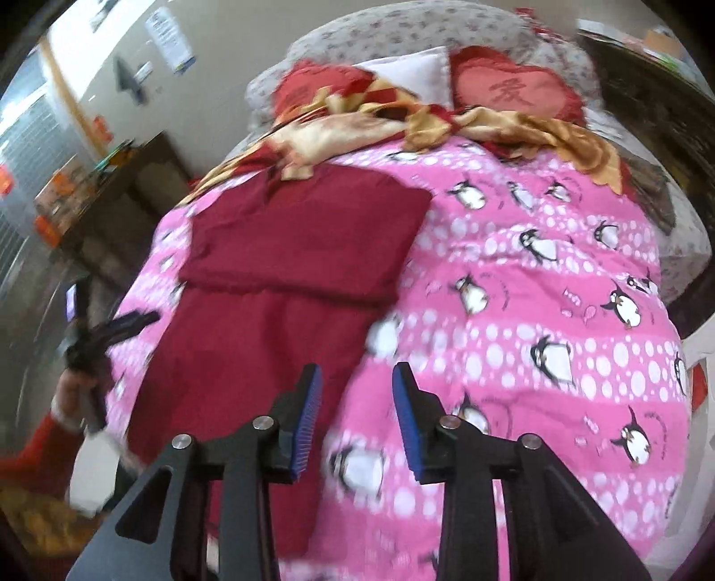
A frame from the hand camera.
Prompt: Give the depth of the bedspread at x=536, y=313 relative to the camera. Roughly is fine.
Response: 9 inches.

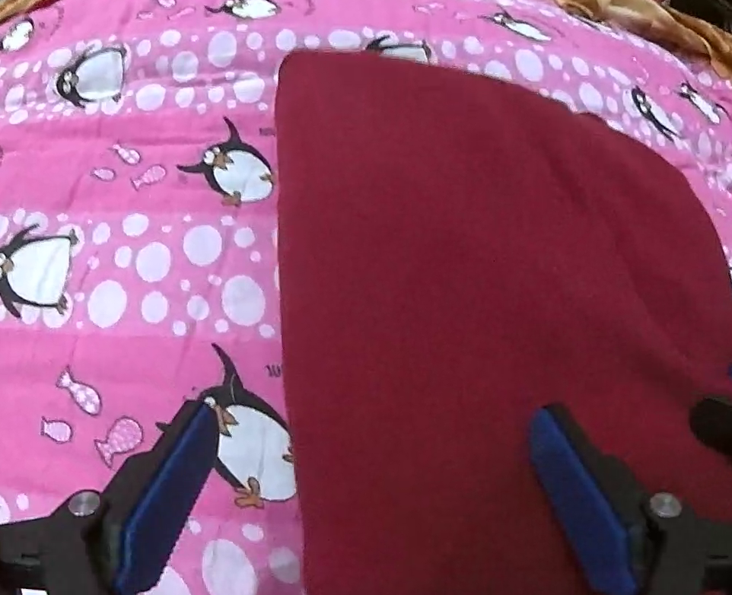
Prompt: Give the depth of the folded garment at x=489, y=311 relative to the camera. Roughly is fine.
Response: 5 inches.

